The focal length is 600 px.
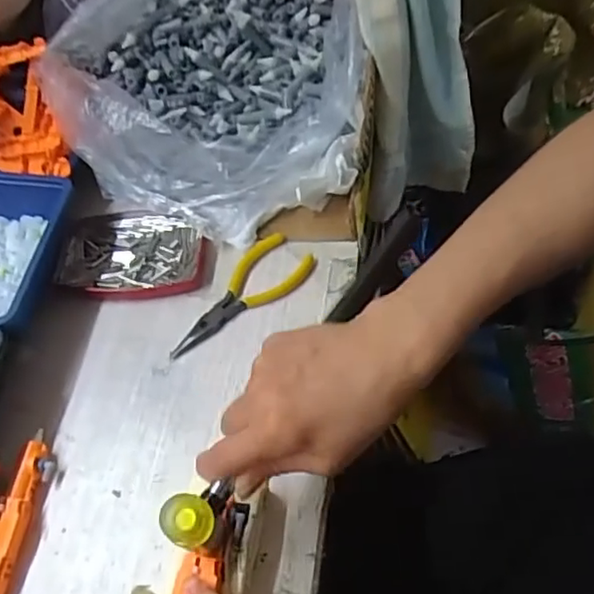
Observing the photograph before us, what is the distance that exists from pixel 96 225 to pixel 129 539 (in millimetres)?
270

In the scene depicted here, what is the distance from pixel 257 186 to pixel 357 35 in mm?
145

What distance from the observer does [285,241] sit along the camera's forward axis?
19.10 inches

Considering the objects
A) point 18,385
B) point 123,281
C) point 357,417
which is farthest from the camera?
point 123,281

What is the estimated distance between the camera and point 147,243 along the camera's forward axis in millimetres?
502

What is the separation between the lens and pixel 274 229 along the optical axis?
491mm

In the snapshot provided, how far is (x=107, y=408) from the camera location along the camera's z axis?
1.382 feet

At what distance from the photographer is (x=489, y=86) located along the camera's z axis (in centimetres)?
80.4

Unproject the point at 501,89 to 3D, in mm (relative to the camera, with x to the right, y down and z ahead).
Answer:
(262, -265, 806)

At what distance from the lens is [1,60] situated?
540mm

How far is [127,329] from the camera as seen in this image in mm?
458

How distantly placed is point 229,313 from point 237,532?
0.539 ft

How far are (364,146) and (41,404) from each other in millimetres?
314

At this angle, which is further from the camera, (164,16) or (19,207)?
(164,16)

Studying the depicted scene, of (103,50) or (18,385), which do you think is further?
(103,50)

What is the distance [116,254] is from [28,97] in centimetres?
17.5

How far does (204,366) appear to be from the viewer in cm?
42.9

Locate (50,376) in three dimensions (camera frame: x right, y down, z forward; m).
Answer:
(-0.187, 0.061, 0.443)

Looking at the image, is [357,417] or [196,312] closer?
[357,417]

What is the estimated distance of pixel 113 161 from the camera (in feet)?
1.621

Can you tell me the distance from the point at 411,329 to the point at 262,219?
21.9 cm

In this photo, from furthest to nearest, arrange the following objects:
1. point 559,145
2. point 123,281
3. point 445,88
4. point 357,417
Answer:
point 445,88, point 123,281, point 559,145, point 357,417

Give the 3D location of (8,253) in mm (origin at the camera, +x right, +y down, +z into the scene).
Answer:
(-245, -37, 499)
